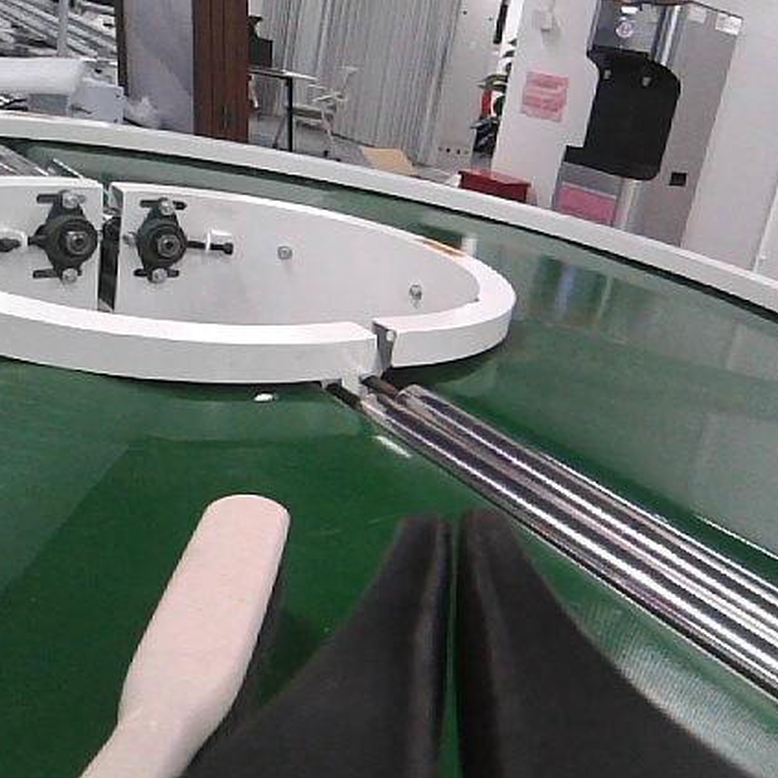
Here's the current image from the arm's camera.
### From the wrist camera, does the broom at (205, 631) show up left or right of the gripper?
left

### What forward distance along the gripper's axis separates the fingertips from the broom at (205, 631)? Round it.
roughly 16 cm

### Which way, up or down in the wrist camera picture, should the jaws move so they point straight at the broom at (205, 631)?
down

